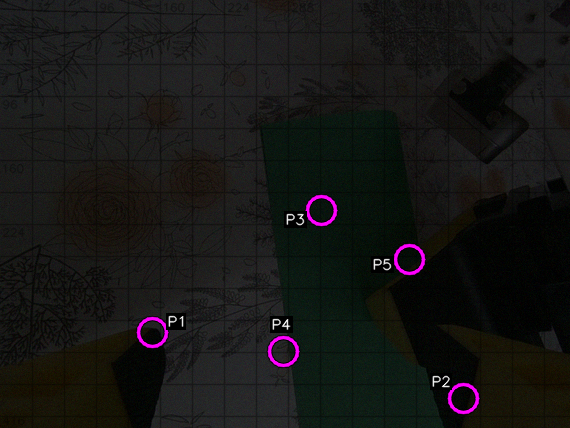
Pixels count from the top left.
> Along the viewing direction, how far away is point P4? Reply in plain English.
About 17.9 centimetres from the camera.
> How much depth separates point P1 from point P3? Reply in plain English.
Around 11.0 centimetres, I think.
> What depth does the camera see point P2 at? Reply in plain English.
It's about 7.5 centimetres away.
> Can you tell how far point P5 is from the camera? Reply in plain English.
Approximately 20.3 centimetres.
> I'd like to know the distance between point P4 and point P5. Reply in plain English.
~8.9 centimetres
